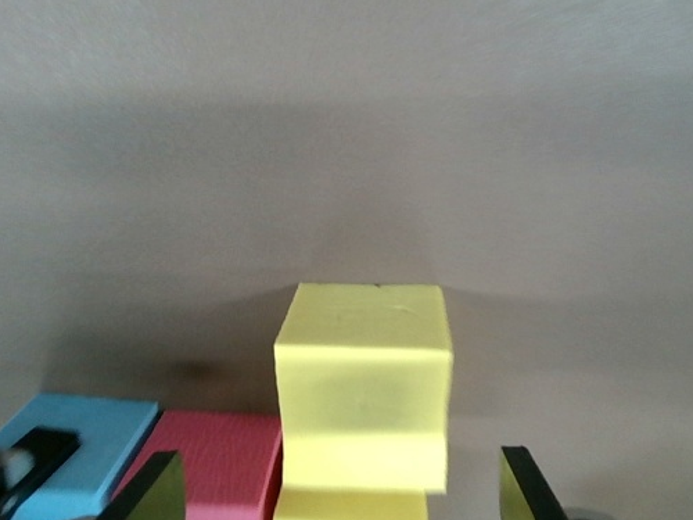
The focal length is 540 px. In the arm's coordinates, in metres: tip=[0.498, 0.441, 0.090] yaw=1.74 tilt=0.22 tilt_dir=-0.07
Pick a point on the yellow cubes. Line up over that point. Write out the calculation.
Yellow cubes: pixel (365, 384)
Going straight down, the gripper lands at: (349, 410)
Gap right in the image ~ 0.006 m
Gap up in the image ~ 0.010 m
Image right, in the arm's axes = (cos(yaw), sin(yaw)) = (cos(1.74), sin(1.74)) = (-0.168, 0.986)
Image up, in the arm's axes = (-sin(yaw), cos(yaw)) = (-0.986, -0.168)
Move = gap right * image right + gap up * image up = 0.006 * (-0.168, 0.986) + 0.010 * (-0.986, -0.168) = (-0.011, 0.004) m
New position = tip + move = (0.498, 0.441) + (-0.011, 0.004) = (0.487, 0.445) m
Length of the move = sqrt((-0.011)**2 + 0.004**2) = 0.012 m
Lined up already (within 0.02 m)? 0.012 < 0.02, so yes
